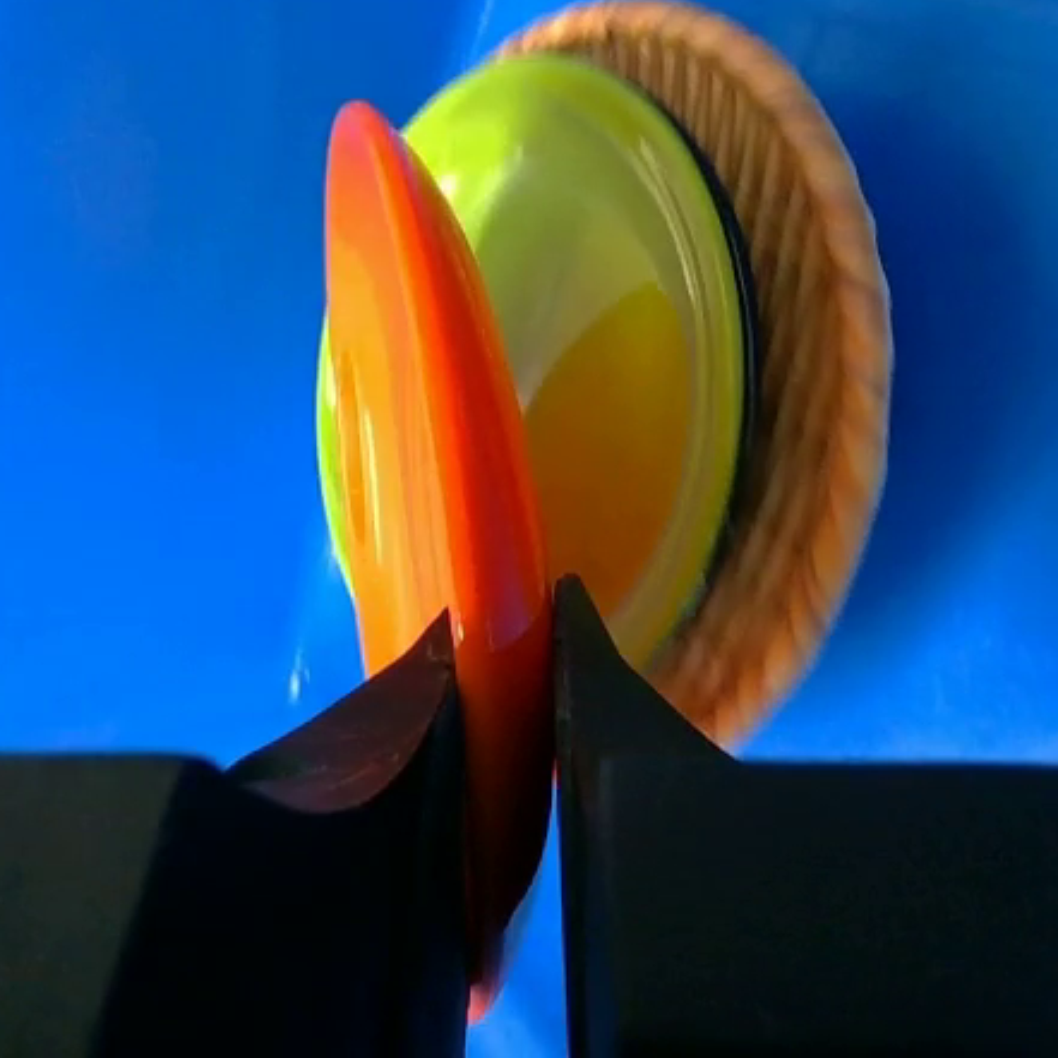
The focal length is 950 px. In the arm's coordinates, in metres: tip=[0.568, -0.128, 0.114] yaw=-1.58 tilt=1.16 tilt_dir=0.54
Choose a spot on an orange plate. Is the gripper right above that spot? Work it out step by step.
Orange plate: pixel (454, 440)
Going straight down, the gripper lands at: (730, 579)
Error right in the picture ≈ 0.019 m (measured in the arm's xy plane; from this camera angle, the point appears left of the landing spot)
Error up in the picture ≈ 0.023 m
Picture right, in the arm's axes = (cos(yaw), sin(yaw)) = (cos(-1.58), sin(-1.58)) = (-0.009, -1.000)
Picture up, in the arm's axes = (-sin(yaw), cos(yaw)) = (1.000, -0.009)
Move = error right × picture right + error up × picture up = 0.019 × (-0.009, -1.000) + 0.023 × (1.000, -0.009) = (0.023, -0.019) m
Goal = tip + move = (0.568, -0.128) + (0.023, -0.019) = (0.591, -0.147) m
Distance to move = √(0.023² + (-0.019)²) = 0.030 m
Lined up (within 0.02 m)? 0.030 ≥ 0.02, so no
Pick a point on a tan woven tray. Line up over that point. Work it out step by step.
Tan woven tray: pixel (800, 517)
Going straight down, the gripper lands at: (730, 579)
Error right in the picture ≈ 0.017 m
Error up in the picture ≈ 0.013 m
Picture right, in the arm's axes = (cos(yaw), sin(yaw)) = (cos(-1.58), sin(-1.58)) = (-0.009, -1.000)
Picture up, in the arm's axes = (-sin(yaw), cos(yaw)) = (1.000, -0.009)
Move = error right × picture right + error up × picture up = 0.017 × (-0.009, -1.000) + 0.013 × (1.000, -0.009) = (0.013, -0.017) m
Goal = tip + move = (0.568, -0.128) + (0.013, -0.017) = (0.581, -0.145) m
Distance to move = √(0.013² + (-0.017)²) = 0.021 m
Already lined up (within 0.02 m)? 0.021 ≥ 0.02, so no
